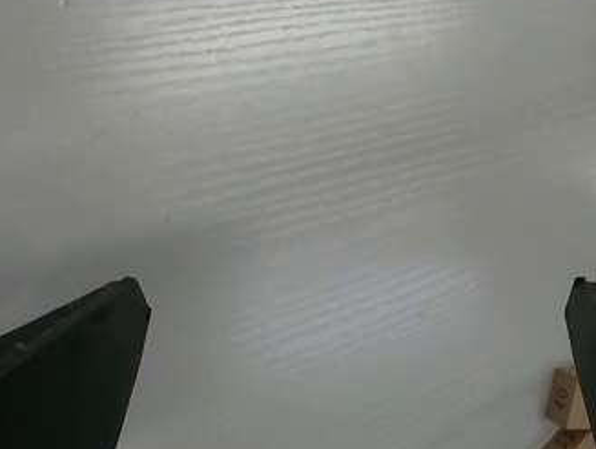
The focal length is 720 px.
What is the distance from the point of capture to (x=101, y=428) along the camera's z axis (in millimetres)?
135

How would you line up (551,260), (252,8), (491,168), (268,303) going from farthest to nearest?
(551,260), (491,168), (268,303), (252,8)

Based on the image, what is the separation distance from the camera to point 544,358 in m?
0.316

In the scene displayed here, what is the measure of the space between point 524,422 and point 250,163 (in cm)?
17.8

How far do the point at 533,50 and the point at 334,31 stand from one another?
0.295ft

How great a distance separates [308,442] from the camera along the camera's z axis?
276mm

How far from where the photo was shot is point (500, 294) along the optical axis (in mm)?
299

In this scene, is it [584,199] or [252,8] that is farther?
[584,199]

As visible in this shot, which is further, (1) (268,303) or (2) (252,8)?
(1) (268,303)

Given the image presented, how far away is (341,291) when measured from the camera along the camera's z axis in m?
0.269

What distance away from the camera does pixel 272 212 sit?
0.252 m

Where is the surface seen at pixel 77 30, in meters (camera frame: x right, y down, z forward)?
(-0.064, -0.057, 0.218)

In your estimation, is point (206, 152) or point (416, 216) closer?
point (206, 152)

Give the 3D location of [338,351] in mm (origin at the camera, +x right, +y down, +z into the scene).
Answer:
(16, 48, 273)

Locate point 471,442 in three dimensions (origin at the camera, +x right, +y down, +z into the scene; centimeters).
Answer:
(7.6, 9.5, 30.7)

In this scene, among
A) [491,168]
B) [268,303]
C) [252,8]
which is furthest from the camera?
[491,168]

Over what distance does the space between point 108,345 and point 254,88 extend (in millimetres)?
126

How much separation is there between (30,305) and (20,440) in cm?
12.9

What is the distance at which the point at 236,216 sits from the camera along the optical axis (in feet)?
0.812

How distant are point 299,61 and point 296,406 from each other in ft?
0.414

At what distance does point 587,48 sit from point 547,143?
45 mm

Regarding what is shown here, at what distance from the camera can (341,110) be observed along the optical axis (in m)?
0.255

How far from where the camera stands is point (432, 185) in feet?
0.903
